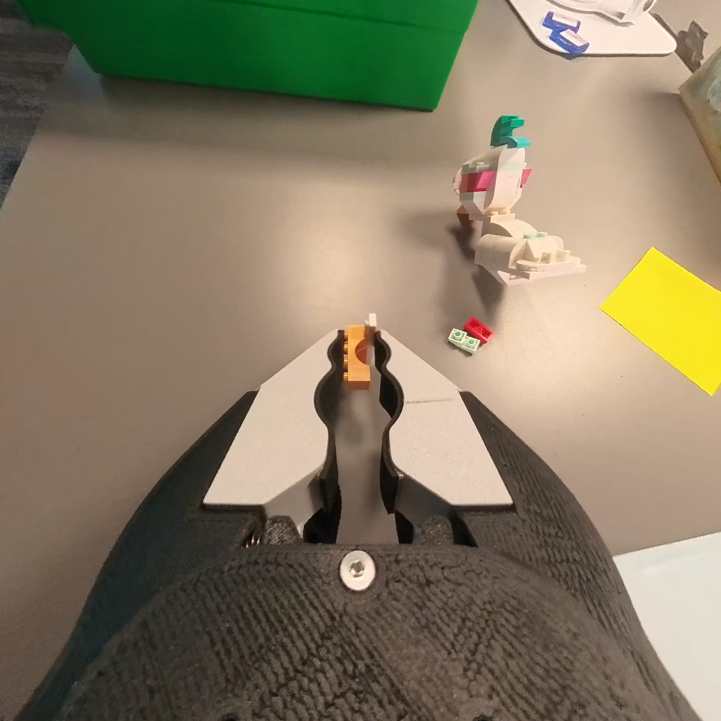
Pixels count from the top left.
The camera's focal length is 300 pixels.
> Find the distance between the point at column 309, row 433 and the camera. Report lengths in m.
Close to 0.081 m.
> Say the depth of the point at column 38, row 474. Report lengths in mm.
Looks like 131 mm.
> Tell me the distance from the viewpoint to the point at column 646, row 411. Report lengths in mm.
The point at column 646, row 411 sits about 169 mm away.
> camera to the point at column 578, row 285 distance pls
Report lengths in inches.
It's roughly 7.8 in from the lens.
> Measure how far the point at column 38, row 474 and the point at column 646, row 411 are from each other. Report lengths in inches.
Just about 11.9 in.
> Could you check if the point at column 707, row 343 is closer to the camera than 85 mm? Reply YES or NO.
NO
